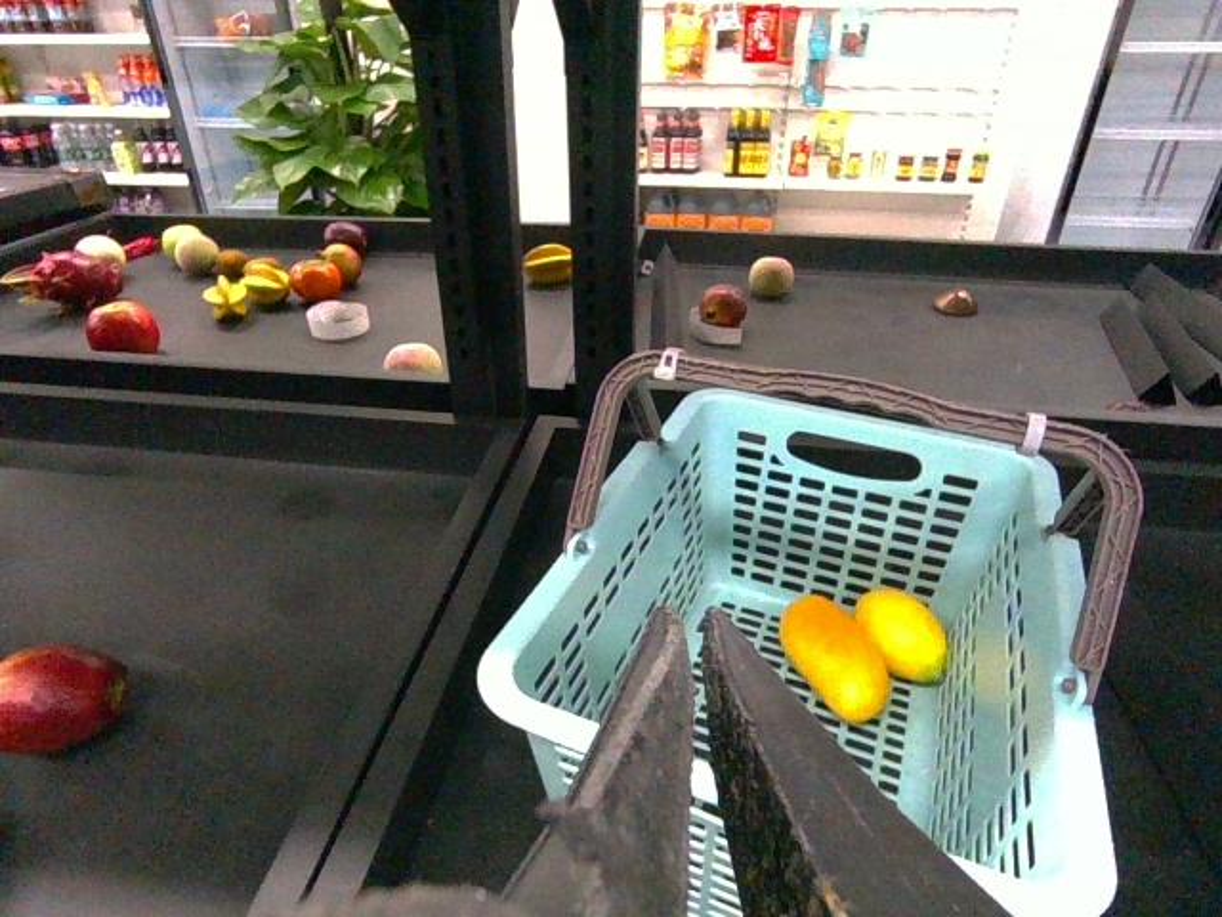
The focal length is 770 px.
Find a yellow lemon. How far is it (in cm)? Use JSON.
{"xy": [902, 635], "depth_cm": 60.3}
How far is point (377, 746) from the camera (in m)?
0.52
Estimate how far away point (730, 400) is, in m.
0.64
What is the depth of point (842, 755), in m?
0.07
